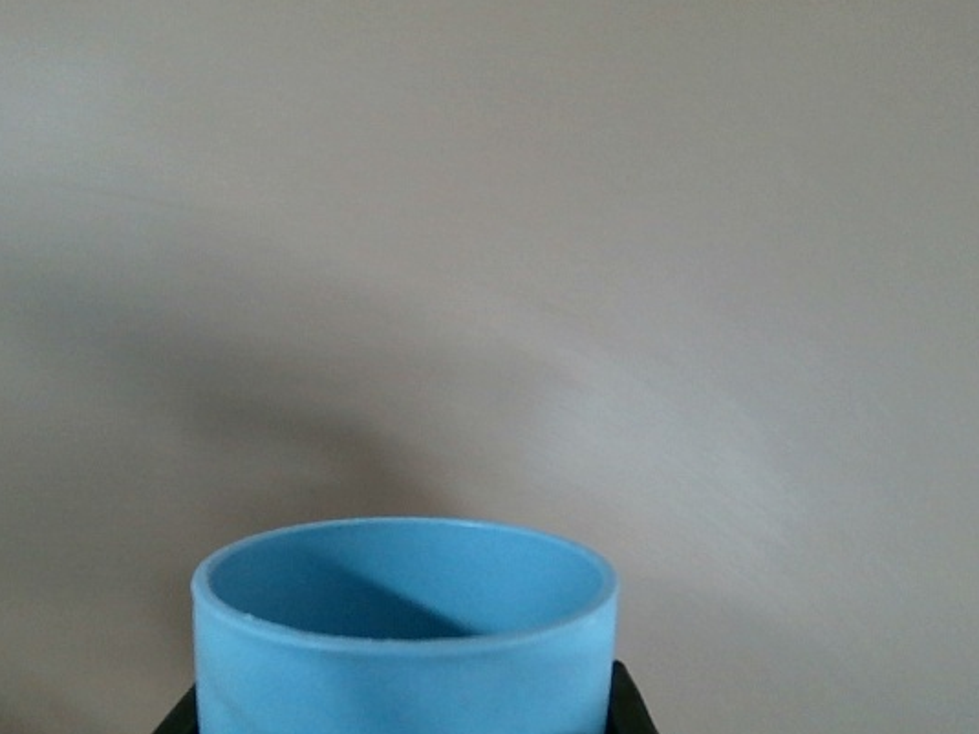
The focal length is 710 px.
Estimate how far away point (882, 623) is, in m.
0.252
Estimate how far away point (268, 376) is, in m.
0.245
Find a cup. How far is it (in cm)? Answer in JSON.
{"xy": [407, 672], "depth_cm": 9.7}
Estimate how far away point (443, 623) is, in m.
0.162
